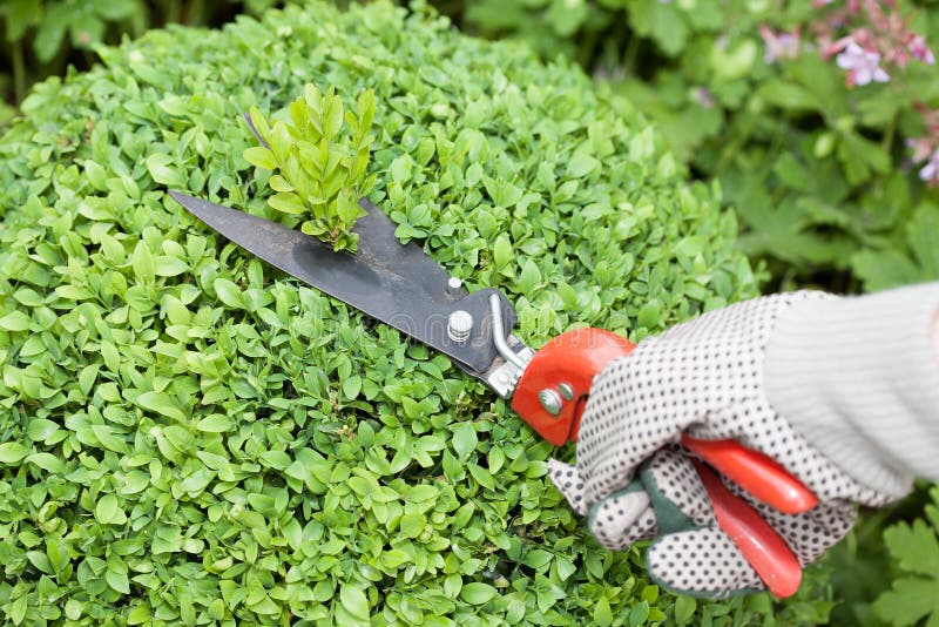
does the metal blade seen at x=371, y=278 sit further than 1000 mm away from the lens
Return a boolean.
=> false
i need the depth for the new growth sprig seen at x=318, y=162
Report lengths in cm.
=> 61.6 cm
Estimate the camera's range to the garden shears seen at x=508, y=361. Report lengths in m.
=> 0.628 m
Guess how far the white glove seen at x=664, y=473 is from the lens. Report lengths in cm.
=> 57.5 cm
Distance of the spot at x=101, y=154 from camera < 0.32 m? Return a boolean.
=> false
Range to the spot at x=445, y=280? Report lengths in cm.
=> 64.6 cm
